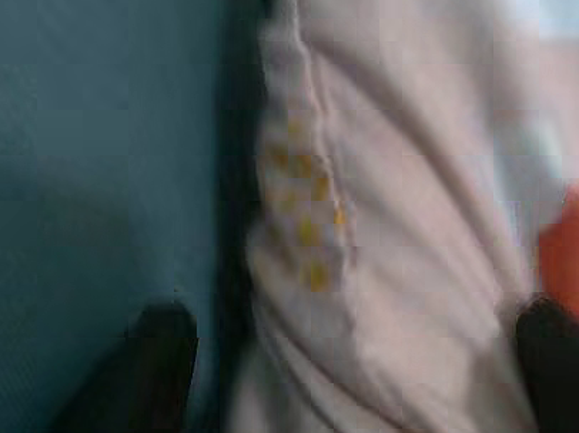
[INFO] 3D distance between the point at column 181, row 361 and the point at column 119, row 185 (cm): 4.1
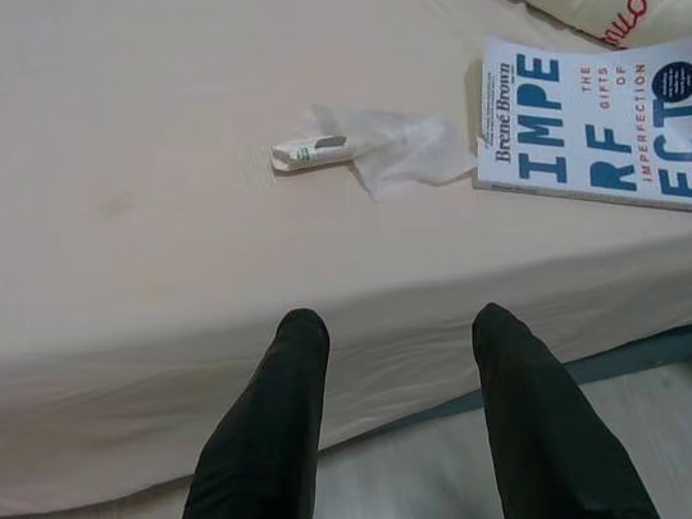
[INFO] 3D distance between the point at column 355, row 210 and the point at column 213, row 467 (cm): 35.9
